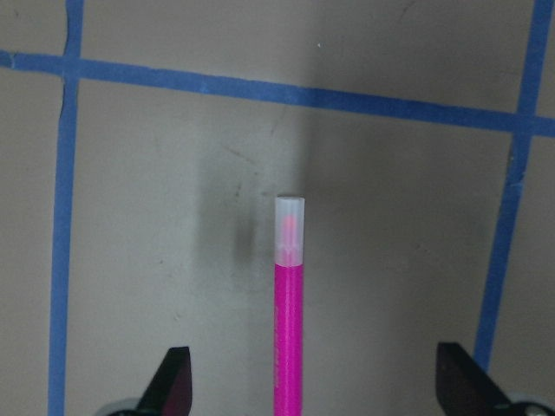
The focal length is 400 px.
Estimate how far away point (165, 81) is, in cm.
19.5
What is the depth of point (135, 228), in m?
0.21
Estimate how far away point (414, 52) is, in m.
0.19
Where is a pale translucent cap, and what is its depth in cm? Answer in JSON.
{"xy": [290, 207], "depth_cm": 19.5}
